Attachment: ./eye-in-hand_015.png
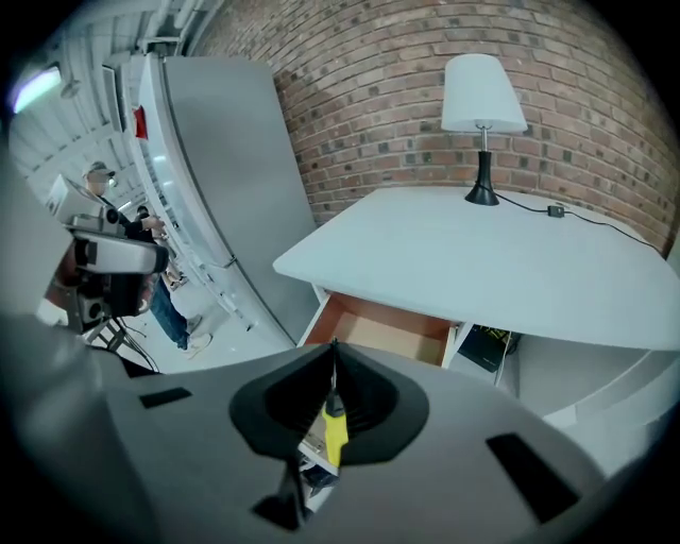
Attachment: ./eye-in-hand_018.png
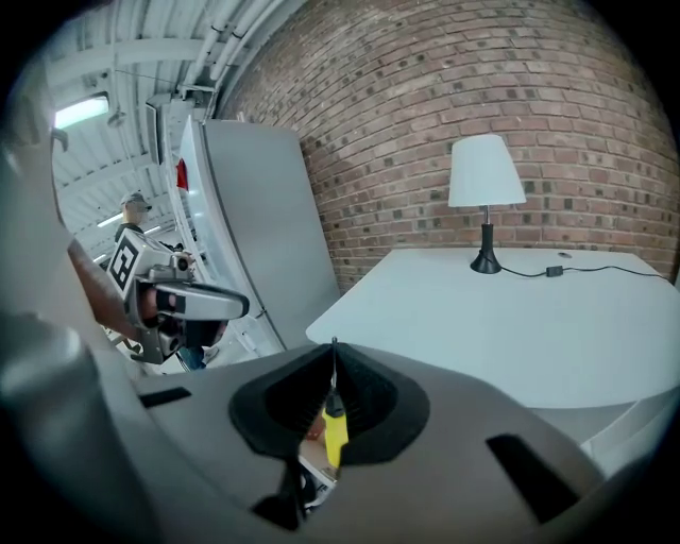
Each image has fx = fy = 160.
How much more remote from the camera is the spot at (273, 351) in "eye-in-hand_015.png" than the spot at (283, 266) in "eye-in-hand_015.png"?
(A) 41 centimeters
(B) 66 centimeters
B
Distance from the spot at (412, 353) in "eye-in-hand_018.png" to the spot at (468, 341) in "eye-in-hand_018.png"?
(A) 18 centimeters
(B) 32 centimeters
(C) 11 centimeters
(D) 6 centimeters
C
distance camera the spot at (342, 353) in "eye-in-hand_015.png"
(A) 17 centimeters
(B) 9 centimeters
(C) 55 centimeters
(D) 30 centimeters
B
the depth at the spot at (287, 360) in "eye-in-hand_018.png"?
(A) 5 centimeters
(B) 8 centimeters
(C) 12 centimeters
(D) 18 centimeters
B
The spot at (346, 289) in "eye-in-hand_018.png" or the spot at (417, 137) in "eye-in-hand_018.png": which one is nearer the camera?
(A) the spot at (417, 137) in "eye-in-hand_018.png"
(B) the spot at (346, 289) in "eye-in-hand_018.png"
A
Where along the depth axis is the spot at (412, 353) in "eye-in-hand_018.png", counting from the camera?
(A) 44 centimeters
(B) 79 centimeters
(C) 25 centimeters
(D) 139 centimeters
C
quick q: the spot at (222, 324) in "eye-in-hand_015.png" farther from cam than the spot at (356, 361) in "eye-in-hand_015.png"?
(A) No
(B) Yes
B
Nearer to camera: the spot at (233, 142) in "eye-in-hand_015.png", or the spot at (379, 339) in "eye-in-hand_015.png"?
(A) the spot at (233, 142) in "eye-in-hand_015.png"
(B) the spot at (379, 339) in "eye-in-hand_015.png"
B
